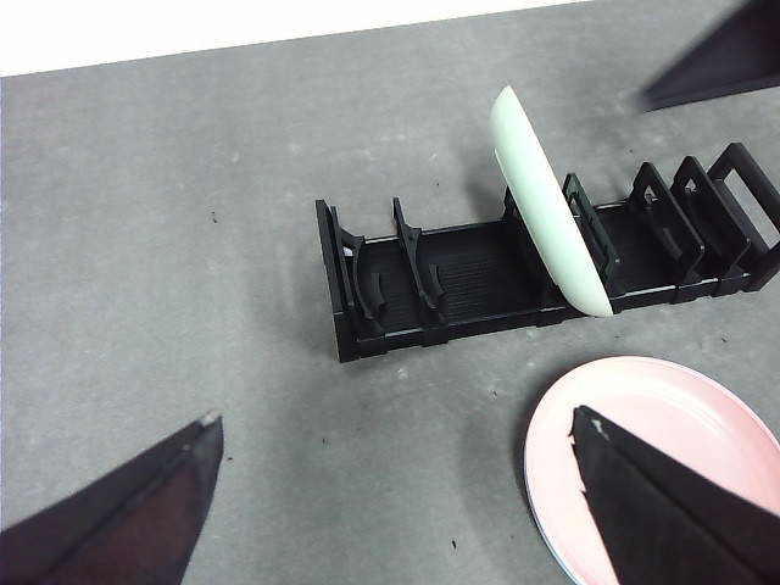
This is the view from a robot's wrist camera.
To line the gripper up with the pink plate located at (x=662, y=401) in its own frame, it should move 0.22 metres to the right and 0.17 metres down.
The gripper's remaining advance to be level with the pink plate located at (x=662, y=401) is 0.29 metres.
